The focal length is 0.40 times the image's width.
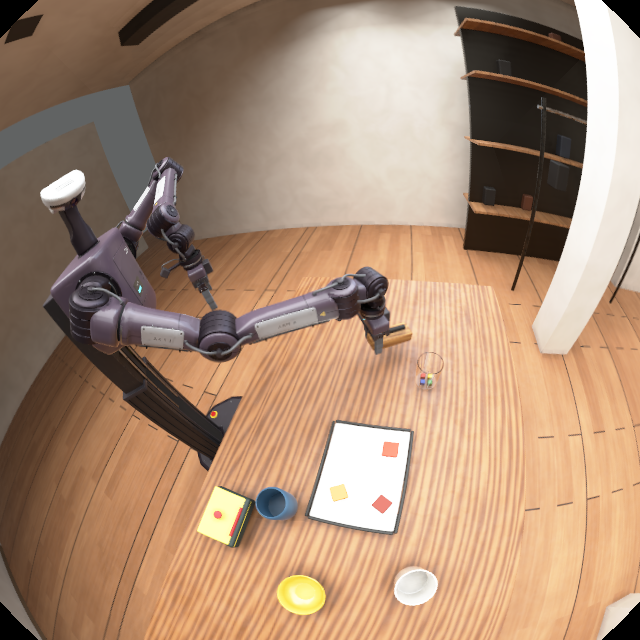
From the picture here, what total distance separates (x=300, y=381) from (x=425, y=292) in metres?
0.588

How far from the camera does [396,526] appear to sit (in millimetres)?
420

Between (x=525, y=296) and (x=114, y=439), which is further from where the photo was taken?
(x=525, y=296)

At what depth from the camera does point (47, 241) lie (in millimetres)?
2517

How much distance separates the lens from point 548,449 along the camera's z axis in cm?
95.9

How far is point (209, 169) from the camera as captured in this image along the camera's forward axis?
313.5 cm

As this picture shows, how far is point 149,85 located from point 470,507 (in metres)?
5.246

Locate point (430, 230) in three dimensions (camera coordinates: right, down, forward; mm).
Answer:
(1385, -1122, 2883)

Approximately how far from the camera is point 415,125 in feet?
6.960

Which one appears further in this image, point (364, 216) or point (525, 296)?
point (364, 216)

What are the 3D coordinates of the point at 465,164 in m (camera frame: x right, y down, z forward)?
(1.674, -1.789, 2.244)

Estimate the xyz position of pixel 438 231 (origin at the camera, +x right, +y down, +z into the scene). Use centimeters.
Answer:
(147.7, -110.3, 284.0)

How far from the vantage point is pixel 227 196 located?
3.433 metres

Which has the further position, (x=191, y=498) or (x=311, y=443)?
(x=191, y=498)

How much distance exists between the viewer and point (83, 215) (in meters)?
3.143

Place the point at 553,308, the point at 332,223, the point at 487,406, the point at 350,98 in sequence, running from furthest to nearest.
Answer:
the point at 332,223 > the point at 350,98 > the point at 553,308 > the point at 487,406

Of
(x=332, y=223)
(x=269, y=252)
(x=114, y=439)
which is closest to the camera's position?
(x=114, y=439)

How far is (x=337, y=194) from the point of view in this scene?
3038 mm

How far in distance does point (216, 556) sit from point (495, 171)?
122.05 inches

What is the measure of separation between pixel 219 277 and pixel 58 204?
2755mm

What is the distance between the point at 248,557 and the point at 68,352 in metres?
4.424

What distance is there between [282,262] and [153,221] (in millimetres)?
2415

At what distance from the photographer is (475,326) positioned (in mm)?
783
